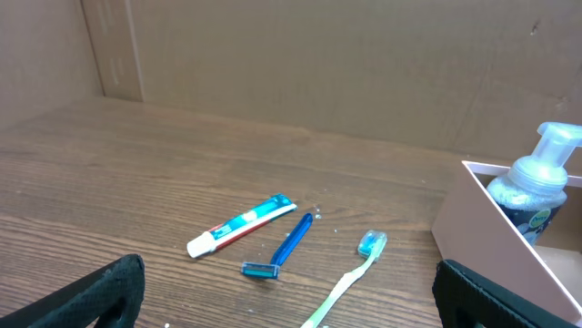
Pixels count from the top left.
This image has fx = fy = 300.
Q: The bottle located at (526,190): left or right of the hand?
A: Right.
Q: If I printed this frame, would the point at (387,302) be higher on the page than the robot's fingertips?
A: No.
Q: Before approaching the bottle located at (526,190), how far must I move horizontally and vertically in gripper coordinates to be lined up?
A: 22.6 cm to the right / 7.4 cm down.
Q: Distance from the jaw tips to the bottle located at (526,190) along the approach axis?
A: 17.2 cm.
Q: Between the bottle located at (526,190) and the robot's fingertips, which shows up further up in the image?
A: The bottle located at (526,190).
